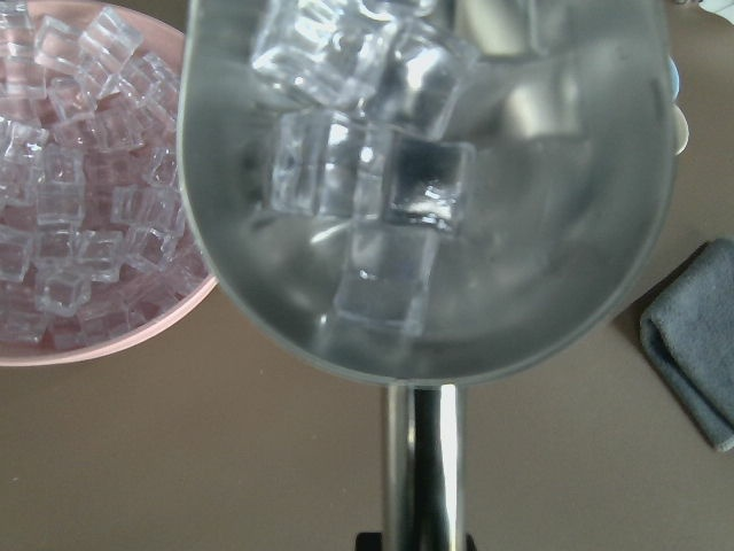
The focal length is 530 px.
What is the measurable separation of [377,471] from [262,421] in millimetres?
75

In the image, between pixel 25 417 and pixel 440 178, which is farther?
pixel 25 417

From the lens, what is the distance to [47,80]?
36.3cm

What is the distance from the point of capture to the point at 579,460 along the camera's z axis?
33.4 centimetres

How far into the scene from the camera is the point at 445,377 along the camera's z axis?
0.351 ft

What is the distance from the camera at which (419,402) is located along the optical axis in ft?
0.336

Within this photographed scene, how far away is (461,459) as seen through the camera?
10.2cm

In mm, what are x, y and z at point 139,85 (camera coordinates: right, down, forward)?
(-160, -132, 370)

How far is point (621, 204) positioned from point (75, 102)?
36.5 cm

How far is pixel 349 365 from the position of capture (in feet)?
0.371

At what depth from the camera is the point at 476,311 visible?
128mm

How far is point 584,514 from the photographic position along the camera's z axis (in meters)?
0.324

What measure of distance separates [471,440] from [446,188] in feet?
0.776

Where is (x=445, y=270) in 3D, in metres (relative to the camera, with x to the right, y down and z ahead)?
(0.019, -0.001, 0.132)

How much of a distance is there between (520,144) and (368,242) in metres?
0.046

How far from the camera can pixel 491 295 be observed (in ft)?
0.426

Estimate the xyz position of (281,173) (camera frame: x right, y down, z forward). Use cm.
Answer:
(-2.2, -2.5, 13.1)

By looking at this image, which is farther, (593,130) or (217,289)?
(217,289)

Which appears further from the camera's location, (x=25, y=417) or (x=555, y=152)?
(x=25, y=417)

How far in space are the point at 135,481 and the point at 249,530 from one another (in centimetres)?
7.0

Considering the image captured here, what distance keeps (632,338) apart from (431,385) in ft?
1.030
